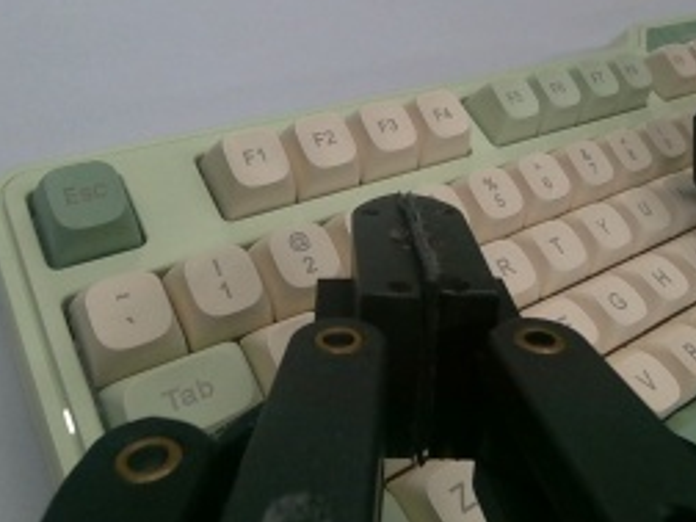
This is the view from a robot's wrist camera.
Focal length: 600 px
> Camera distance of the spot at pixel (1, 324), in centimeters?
Looks like 14.0 cm.
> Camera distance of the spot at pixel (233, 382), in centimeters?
Looks like 11.2 cm.
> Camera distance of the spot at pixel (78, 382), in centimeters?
Looks like 11.0 cm.
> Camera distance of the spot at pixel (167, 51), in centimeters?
Looks like 21.0 cm.
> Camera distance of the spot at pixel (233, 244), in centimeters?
Looks like 12.5 cm.
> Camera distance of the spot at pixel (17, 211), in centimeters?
Looks like 12.4 cm.
